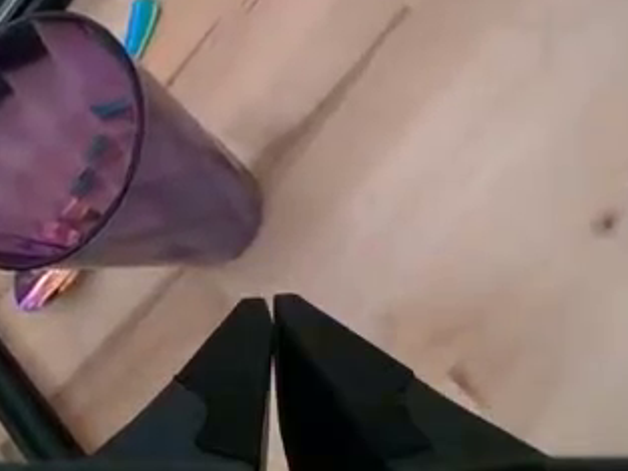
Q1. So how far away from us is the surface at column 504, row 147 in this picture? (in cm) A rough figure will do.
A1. 33 cm

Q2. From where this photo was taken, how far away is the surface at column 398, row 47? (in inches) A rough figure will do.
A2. 14 in

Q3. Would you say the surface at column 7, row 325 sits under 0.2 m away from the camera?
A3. No

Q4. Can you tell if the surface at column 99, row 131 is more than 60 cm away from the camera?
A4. No

